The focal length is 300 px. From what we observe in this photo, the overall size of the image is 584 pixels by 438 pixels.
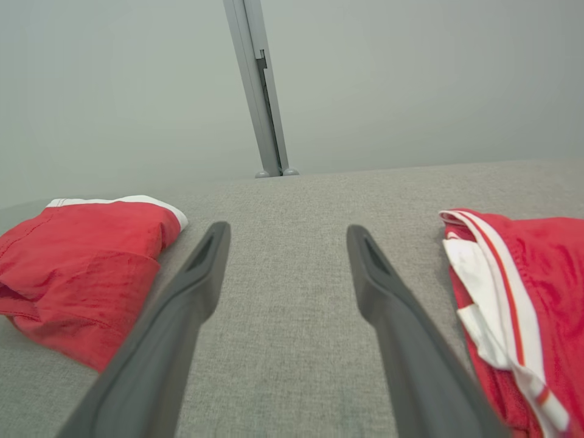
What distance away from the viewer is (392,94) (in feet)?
1.92

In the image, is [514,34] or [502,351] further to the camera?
[514,34]

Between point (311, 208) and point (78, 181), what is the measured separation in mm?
813

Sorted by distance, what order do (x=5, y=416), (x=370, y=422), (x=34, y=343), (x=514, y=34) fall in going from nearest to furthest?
(x=370, y=422) < (x=5, y=416) < (x=34, y=343) < (x=514, y=34)

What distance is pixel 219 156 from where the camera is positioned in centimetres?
71.9

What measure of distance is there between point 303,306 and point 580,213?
25.7 centimetres

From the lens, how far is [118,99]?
674 mm

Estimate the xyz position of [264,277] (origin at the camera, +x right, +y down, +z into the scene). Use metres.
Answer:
(-0.022, 0.047, 0.241)

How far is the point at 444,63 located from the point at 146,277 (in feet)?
1.97

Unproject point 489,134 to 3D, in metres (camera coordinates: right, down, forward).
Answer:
(0.398, -0.170, 0.592)

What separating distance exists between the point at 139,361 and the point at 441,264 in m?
0.22

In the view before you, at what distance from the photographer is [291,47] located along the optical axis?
569 millimetres

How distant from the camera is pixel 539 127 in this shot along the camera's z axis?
22.31 inches

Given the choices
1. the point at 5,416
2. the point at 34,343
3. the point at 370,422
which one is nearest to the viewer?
the point at 370,422

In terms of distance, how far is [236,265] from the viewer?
257mm

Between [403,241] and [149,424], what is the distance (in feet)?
0.76

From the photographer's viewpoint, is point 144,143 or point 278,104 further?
point 144,143

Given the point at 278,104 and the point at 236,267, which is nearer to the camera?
the point at 236,267

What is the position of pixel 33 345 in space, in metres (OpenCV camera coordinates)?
(-0.198, 0.098, 0.221)

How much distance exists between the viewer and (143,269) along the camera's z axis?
226 mm

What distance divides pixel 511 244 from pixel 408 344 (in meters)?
0.17

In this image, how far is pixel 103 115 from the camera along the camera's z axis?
2.304 feet

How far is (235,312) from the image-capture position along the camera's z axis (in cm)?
21.6
